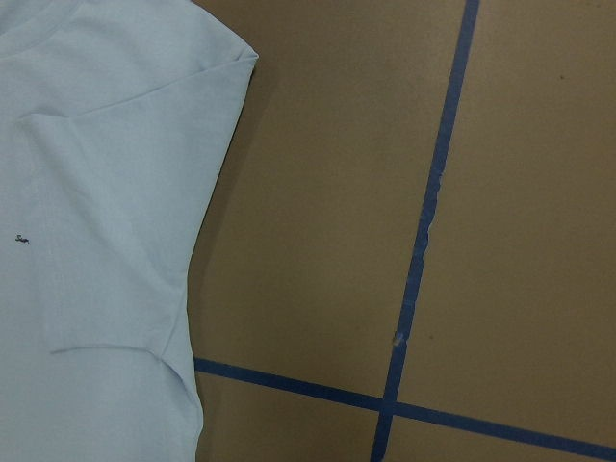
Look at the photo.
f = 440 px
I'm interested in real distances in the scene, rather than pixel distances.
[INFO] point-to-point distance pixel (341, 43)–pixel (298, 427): 29 cm.
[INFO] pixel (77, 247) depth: 34 cm.
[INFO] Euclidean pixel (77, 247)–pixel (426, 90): 29 cm.
